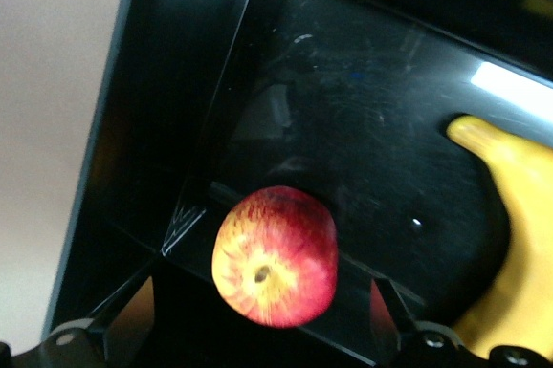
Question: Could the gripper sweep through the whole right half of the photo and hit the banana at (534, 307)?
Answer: Yes.

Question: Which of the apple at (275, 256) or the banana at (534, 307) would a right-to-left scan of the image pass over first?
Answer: The banana.

